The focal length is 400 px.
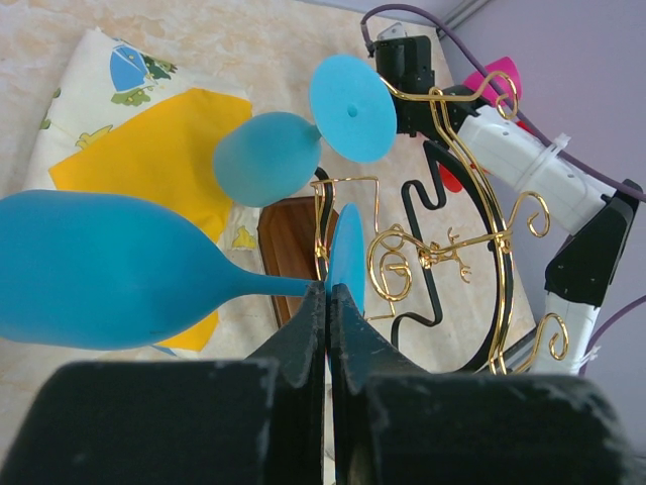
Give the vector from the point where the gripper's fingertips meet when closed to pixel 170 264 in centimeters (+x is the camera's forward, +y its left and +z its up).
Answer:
(2.1, 6.9, 1.0)

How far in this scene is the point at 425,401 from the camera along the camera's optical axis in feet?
0.10

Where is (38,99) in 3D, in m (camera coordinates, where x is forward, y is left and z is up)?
(0.403, 0.299, 0.148)

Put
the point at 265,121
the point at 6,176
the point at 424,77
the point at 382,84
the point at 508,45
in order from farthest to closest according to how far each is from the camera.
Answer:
the point at 508,45 > the point at 424,77 > the point at 6,176 > the point at 265,121 > the point at 382,84

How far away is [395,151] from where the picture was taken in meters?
0.71

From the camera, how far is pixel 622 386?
2.609 feet

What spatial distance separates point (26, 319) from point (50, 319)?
0.035ft

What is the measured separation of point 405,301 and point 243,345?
11.18 inches

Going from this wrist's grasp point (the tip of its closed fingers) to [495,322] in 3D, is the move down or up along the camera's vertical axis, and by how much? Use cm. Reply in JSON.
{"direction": "down", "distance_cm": 4.7}

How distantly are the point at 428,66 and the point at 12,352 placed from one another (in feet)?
1.81

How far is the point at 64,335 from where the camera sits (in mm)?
171

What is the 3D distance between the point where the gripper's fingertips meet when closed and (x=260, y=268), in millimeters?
367

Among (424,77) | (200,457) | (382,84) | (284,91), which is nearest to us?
(200,457)

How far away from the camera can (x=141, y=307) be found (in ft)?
0.55

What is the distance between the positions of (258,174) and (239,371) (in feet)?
1.04

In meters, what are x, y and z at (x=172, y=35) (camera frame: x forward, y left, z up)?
(0.505, 0.202, 0.268)

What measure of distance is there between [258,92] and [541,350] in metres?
0.52

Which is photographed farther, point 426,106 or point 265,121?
point 426,106

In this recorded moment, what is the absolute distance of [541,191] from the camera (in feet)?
1.47

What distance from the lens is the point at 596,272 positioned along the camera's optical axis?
43.1 cm

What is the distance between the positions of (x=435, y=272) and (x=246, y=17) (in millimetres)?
510

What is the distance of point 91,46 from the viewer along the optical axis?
15.92 inches

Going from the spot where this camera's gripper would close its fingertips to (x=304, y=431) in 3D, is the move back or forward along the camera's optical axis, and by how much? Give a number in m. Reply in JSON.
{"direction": "back", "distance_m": 0.096}

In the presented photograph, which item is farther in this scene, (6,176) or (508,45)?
(508,45)

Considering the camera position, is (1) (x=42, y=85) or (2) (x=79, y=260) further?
(1) (x=42, y=85)

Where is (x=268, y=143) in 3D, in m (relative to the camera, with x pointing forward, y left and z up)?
(0.324, 0.049, 0.081)

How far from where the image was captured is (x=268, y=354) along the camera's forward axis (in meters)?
0.08
